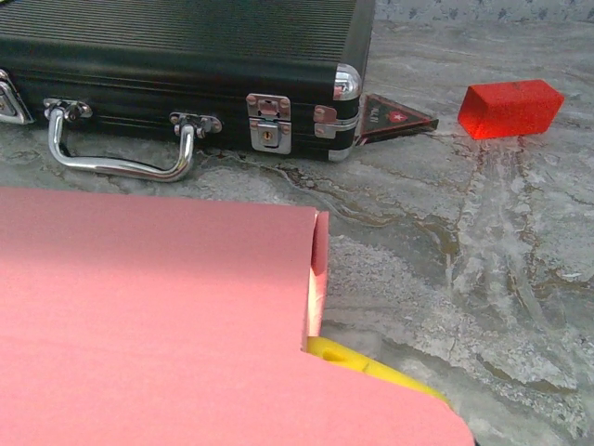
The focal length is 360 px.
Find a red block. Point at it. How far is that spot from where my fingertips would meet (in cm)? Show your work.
Where the fingertips would meet: at (302, 360), depth ~ 9.3 cm
Red block: at (506, 109), depth ~ 25.4 cm
Ahead = object depth - fingertip depth = 25.4 - 9.3 = 16.1 cm
Right of the fingertips ~ 14.6 cm
Down from the fingertips ~ -11.6 cm
Straight-line distance = sqrt(ahead**2 + right**2 + down**2) = sqrt(16.1**2 + 14.6**2 + (-11.6)**2) = 24.6 cm
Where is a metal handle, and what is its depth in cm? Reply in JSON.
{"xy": [60, 111], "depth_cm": 24.3}
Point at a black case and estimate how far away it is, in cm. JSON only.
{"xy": [263, 74], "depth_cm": 21.0}
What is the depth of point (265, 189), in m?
0.234
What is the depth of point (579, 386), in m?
0.152
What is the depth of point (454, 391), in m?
0.151
